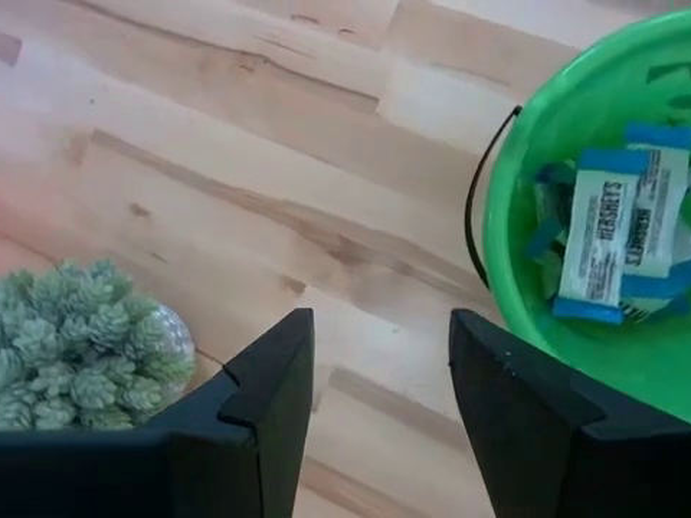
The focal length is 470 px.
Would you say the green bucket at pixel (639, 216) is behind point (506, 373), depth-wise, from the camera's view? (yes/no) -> yes
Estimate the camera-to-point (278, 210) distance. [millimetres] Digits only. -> 355
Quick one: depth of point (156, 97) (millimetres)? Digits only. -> 376
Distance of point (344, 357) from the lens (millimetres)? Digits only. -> 347
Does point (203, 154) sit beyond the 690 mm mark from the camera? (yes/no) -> no
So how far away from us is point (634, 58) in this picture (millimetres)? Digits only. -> 189
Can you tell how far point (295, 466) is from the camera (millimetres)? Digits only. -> 85
